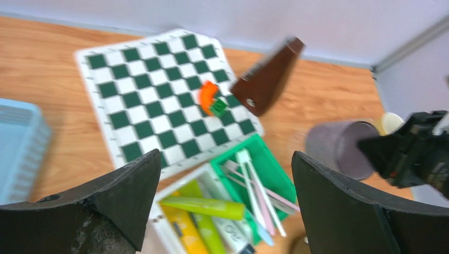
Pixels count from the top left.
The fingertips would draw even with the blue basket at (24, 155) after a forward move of 10 cm.
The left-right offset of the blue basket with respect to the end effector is 30 cm left.
